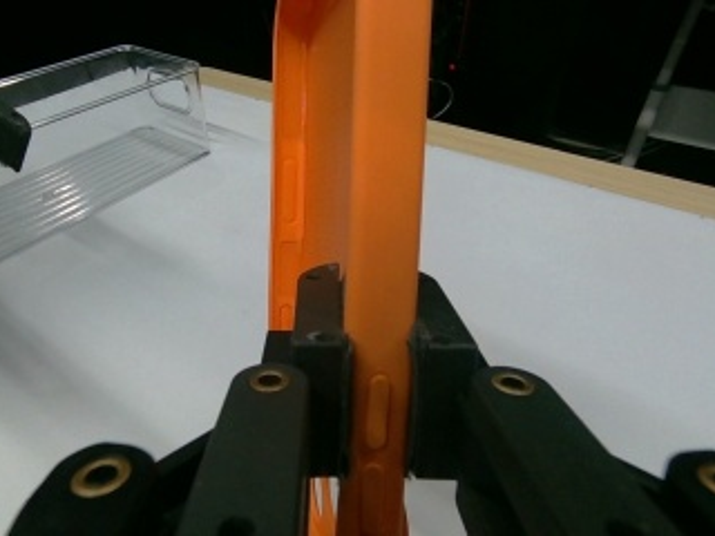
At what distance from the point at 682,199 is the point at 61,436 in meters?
0.449

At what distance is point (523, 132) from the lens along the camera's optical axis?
1440 millimetres

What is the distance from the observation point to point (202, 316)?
0.846 ft

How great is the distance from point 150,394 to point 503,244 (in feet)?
0.731

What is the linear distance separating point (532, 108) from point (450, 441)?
1.468m

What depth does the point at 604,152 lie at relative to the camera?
57.71 inches

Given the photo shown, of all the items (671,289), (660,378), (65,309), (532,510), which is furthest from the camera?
(671,289)

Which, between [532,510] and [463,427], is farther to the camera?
[463,427]

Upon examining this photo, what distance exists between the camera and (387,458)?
7.3cm

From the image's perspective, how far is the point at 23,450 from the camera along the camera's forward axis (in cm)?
19.3

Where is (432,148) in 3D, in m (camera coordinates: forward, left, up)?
(0.419, -0.062, 0.102)

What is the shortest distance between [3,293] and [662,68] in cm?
153.3

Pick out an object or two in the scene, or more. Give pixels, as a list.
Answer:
- case [349,168]

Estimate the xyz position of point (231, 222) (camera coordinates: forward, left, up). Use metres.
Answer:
(0.327, 0.087, 0.031)

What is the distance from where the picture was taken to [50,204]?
337mm

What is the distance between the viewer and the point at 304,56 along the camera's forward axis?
0.123 m

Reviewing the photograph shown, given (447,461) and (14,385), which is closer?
(447,461)

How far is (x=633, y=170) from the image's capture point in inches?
17.22
